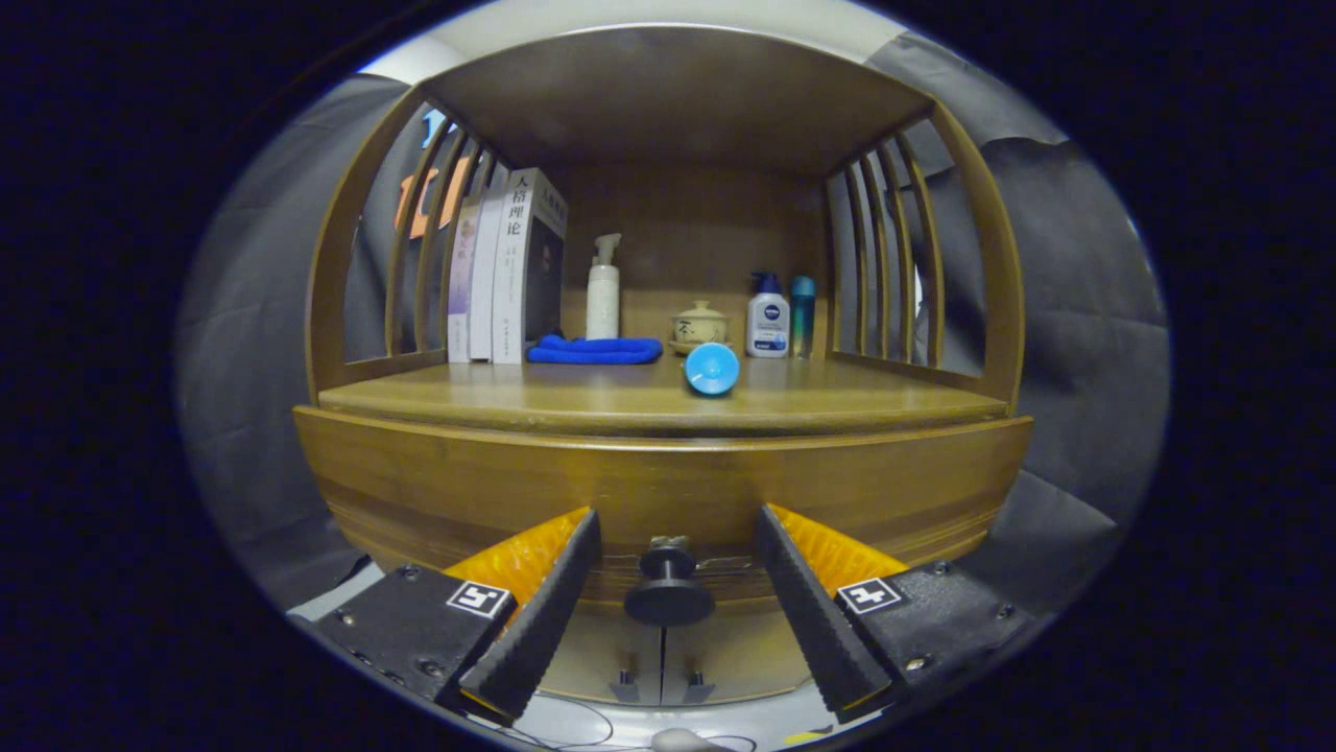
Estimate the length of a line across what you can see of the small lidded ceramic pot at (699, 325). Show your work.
Physical span ≈ 7.2 cm
Edge pixels: (672, 333), (725, 317)
Apparent span = sqrt((725 - 672)^2 + (333 - 317)^2) = 55 px
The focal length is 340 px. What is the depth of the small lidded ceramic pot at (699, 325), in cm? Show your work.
Distance from the camera = focal length * physical span / apparent span = 340 * 7.2 / 55 = 44.5 cm
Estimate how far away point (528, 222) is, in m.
0.306
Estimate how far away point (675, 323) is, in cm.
43.5
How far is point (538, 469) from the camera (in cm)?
13.1
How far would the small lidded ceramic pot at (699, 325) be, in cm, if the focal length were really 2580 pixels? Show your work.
Distance from the camera = focal length * physical span / apparent span = 2580 * 7.2 / 55 = 337.7 cm
